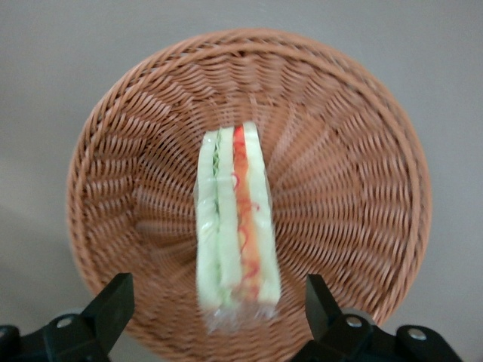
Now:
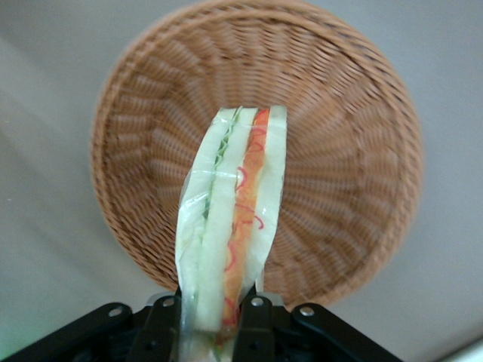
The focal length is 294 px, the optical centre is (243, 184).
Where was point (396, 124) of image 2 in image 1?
[389, 129]
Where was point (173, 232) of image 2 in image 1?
[177, 297]
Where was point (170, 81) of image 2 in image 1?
[142, 135]
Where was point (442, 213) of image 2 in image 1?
[452, 207]
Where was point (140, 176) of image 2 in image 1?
[129, 243]
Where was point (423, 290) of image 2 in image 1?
[456, 293]
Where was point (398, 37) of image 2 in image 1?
[362, 47]
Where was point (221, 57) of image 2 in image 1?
[192, 100]
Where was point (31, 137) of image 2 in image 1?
out of view
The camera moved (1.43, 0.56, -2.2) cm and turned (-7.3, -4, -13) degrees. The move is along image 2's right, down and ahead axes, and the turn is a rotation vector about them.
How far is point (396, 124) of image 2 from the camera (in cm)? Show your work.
Same point in image 1: (389, 129)
Lens distortion: small
With the camera's turn undone = (389, 129) rotated by (7.3, 4, 13) degrees = (433, 126)
Shift in x = 433 - 396 = 37 px
Pixels from centre = 433 - 243 = 190 px
Depth = (focal length * move right - pixels from centre * move ahead) / shift = (294 * 1.43 - 190 * (-2.2)) / 37 = (420.42 - (-418)) / 37 = 838.42 / 37 = 22.7 cm
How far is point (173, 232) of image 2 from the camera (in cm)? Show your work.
Same point in image 1: (177, 297)
Lens distortion: small
With the camera's turn undone = (177, 297) rotated by (7.3, 4, 13) degrees = (182, 240)
Shift in x = 182 - 173 = 9 px, too small to triangulate
Depth ≈ 33.0 cm
